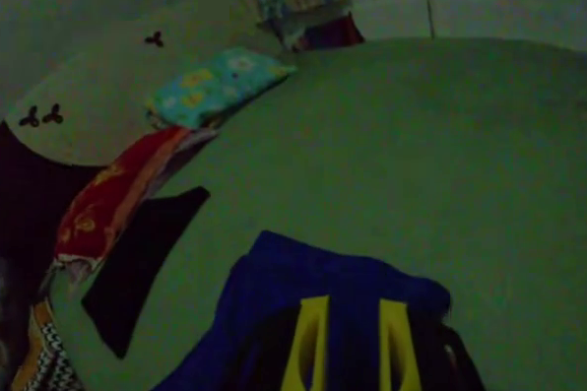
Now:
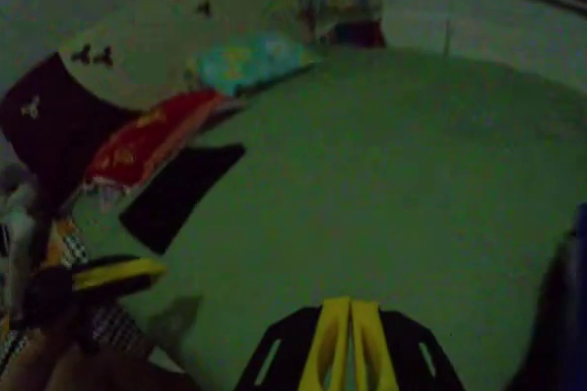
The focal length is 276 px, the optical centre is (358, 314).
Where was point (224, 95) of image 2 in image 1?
[188, 128]
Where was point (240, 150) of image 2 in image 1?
[203, 193]
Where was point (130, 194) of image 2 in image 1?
[95, 267]
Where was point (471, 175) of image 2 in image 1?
[534, 180]
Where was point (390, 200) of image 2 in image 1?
[423, 244]
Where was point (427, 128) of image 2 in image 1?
[446, 119]
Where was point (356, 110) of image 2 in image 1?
[343, 113]
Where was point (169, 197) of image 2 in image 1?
[126, 274]
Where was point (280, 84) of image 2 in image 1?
[252, 104]
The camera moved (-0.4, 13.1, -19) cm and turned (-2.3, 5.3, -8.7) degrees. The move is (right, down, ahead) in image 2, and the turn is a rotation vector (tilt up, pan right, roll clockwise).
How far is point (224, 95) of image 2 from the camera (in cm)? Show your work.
Match in image 1: (188, 128)
Lens distortion: too large to triangulate
Depth by eye ~ 82.6 cm
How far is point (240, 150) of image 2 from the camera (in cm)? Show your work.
Match in image 1: (203, 193)
Lens distortion: too large to triangulate
Depth by eye ~ 63.3 cm
